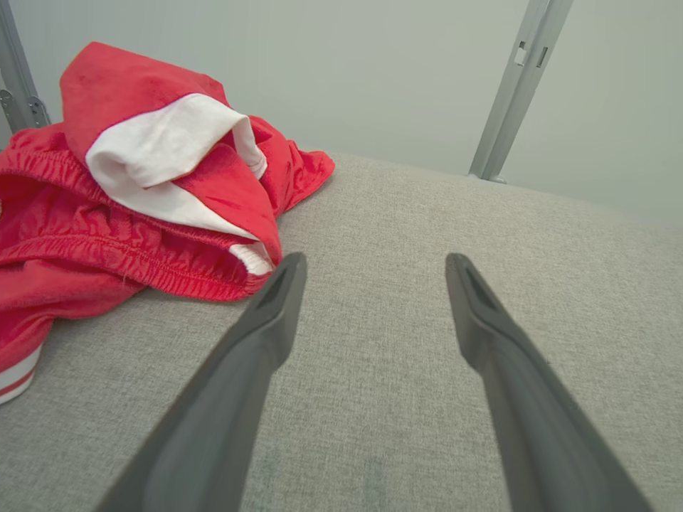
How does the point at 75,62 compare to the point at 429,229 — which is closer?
the point at 75,62

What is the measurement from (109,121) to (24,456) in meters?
0.16

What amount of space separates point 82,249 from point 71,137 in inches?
2.38

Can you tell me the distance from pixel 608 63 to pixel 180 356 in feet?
2.60

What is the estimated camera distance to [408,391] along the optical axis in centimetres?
19.1

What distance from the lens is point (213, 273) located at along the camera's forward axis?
232 mm

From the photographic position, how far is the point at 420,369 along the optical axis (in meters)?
0.20

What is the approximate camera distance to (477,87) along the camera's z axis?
0.63 m

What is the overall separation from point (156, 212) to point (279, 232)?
9.4 centimetres

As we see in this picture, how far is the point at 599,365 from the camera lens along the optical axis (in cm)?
21.2

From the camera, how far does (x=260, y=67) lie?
0.67 m

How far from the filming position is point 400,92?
0.66m

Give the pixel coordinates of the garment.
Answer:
[87,235]

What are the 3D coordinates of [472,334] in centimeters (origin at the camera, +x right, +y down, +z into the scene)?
(3.1, 1.9, 8.0)

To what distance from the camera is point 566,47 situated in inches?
22.29

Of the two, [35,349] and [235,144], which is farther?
[235,144]

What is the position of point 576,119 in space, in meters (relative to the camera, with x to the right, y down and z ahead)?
(0.463, -0.270, 0.634)
